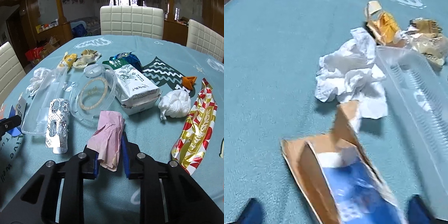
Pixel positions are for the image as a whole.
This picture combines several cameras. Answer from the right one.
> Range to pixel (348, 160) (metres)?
Around 0.139 m
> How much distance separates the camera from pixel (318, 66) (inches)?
Around 8.2 in
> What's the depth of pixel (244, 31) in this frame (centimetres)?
Around 22.9 cm
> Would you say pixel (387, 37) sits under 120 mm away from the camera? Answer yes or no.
No
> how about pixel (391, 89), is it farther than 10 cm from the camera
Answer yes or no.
Yes
